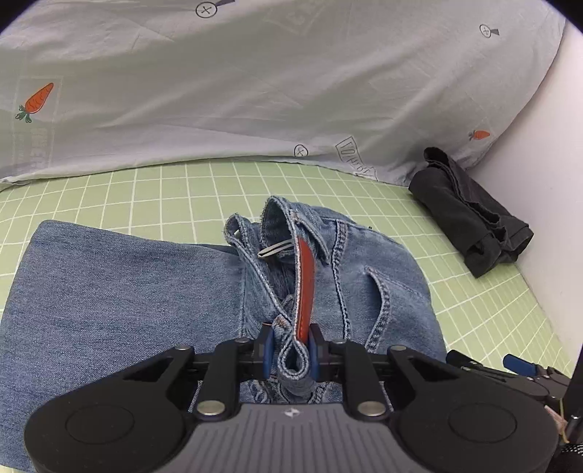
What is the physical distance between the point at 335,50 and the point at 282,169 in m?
0.22

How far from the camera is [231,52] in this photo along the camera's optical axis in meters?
0.29

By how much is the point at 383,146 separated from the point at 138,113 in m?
0.44

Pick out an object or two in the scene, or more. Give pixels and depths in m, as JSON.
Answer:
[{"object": "grey carrot-print sheet", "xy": [255, 91], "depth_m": 0.353}, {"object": "green grid mat", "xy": [182, 197], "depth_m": 0.328}]

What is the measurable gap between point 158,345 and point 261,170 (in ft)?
1.03

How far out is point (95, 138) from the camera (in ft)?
0.96

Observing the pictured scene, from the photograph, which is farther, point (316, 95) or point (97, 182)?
point (316, 95)

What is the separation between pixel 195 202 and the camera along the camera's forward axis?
1.077ft

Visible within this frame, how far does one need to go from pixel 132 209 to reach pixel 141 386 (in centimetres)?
29.2

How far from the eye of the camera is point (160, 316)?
0.664ft

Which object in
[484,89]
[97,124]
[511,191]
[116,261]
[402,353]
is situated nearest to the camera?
[402,353]

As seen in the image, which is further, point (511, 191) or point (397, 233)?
point (511, 191)

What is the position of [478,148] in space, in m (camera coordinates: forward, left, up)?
(0.502, -0.459, 0.283)

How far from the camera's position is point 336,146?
463 mm

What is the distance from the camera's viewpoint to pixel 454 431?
0.04m

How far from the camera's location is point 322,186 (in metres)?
0.43

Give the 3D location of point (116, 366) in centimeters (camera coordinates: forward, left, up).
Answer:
(15.8, 12.6, -7.4)

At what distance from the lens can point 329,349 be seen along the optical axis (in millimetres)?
105
